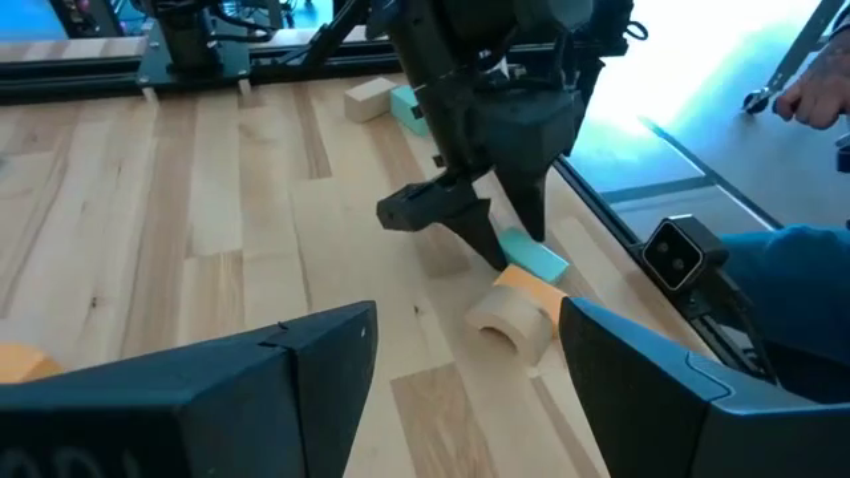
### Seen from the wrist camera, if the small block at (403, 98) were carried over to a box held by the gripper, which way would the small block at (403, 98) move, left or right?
right

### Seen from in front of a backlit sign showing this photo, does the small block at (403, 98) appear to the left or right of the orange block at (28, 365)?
right

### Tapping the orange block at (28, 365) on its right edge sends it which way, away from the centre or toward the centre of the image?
away from the centre

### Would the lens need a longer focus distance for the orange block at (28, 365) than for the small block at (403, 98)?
no

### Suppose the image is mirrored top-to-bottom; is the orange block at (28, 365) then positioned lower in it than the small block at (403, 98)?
no

